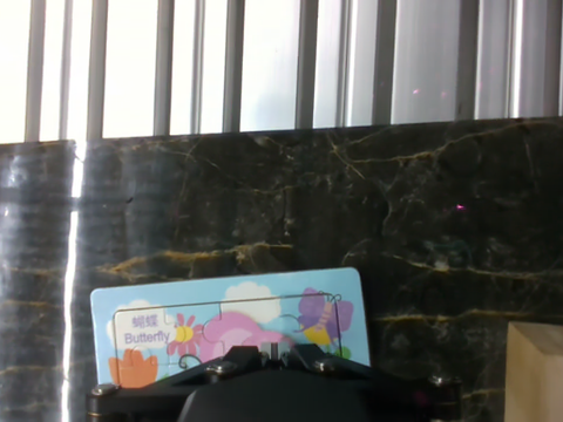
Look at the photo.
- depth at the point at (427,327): 26.1 centimeters
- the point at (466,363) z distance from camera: 25.7 centimeters
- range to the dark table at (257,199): 27.9 centimeters
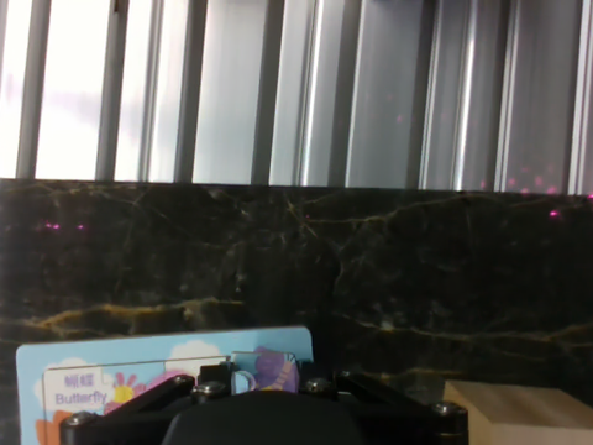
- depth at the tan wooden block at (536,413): 24.4 centimeters
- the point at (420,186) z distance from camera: 28.8 centimeters
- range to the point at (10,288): 27.7 centimeters
